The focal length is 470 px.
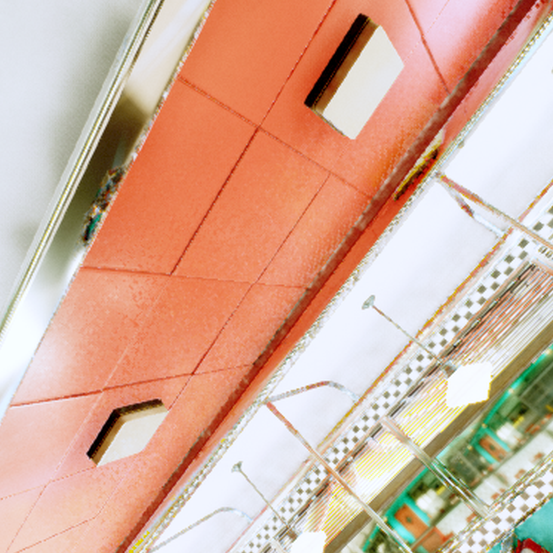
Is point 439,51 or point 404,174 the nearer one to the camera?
point 439,51

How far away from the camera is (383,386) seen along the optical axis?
465 cm

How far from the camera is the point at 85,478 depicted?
254 centimetres

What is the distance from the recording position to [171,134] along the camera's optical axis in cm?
150

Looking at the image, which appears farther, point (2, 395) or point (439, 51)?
point (439, 51)

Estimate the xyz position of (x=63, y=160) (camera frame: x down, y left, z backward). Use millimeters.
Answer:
(-276, 523, -1144)

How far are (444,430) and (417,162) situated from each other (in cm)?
275

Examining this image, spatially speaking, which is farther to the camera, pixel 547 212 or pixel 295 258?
pixel 547 212

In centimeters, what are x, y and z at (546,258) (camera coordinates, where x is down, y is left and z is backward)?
(-12, -225, -422)

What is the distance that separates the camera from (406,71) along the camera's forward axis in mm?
2313

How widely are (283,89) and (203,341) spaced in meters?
1.36

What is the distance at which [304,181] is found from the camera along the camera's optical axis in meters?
2.24

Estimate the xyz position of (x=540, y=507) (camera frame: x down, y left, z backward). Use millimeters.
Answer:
(1986, -2228, -4065)

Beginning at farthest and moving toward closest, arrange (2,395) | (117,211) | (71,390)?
1. (71,390)
2. (117,211)
3. (2,395)

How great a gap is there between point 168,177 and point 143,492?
271 centimetres

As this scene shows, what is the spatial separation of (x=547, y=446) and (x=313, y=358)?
2.17 meters

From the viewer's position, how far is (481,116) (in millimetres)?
2720

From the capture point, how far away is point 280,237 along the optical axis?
95.1 inches

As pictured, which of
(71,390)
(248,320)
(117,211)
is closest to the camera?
(117,211)

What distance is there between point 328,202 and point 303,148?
0.51 m

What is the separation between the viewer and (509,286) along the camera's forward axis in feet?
14.3

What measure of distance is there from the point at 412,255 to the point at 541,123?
4.64 ft

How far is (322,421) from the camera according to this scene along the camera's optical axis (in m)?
4.91
